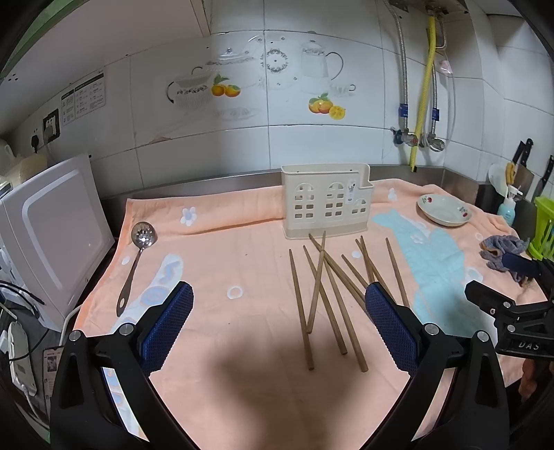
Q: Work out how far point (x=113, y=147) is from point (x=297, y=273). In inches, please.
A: I'd say 20.6 inches.
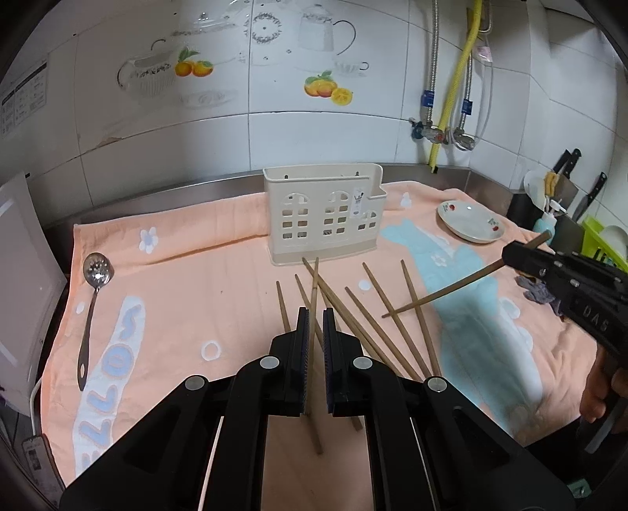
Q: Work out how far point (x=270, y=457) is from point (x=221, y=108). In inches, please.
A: I'd say 18.6 inches.
